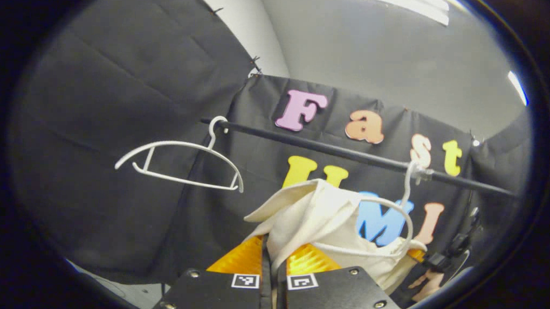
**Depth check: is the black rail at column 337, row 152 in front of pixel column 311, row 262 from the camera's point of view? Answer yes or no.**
No.

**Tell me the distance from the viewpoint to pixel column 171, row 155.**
The camera is 80.7 centimetres from pixel column 171, row 155.

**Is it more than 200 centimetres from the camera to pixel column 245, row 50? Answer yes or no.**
No.

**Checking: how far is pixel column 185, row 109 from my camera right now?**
82.8 centimetres from the camera.

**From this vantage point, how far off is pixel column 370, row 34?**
119.7 centimetres or so.

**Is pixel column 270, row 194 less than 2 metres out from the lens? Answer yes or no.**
Yes.

